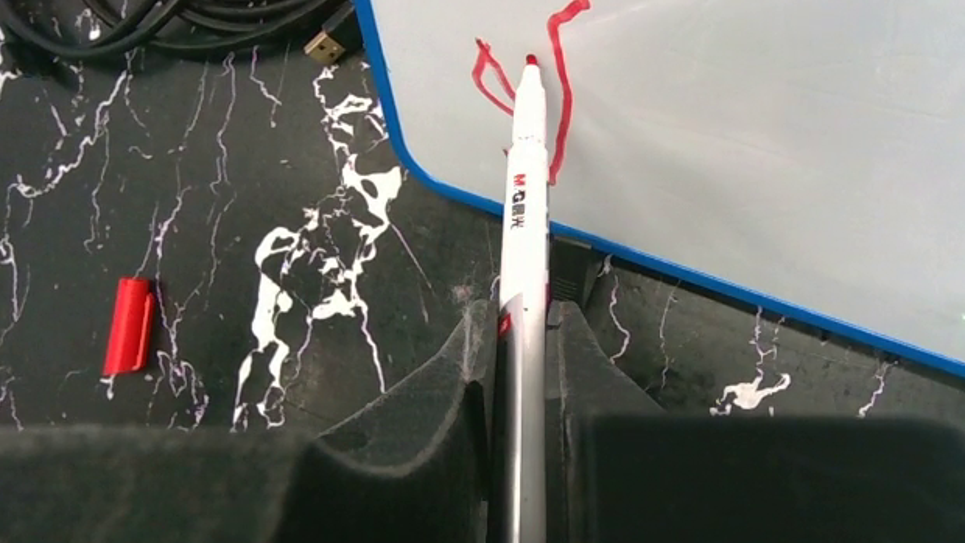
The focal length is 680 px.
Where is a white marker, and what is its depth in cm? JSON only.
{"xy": [520, 285], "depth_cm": 13.7}
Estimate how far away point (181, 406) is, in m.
0.284
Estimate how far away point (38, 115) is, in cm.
32.1
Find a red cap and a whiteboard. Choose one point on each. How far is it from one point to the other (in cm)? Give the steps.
Red cap: at (131, 319), depth ≈ 28.5 cm
Whiteboard: at (887, 44), depth ≈ 13.9 cm
Difference across the image ≈ 26.2 cm
Depth difference = 28.5 - 13.9 = 14.6 cm
Straight-line distance = sqrt(difference across the image^2 + depth difference^2) = sqrt(26.2^2 + 14.6^2) = 30.0 cm
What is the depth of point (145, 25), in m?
0.295
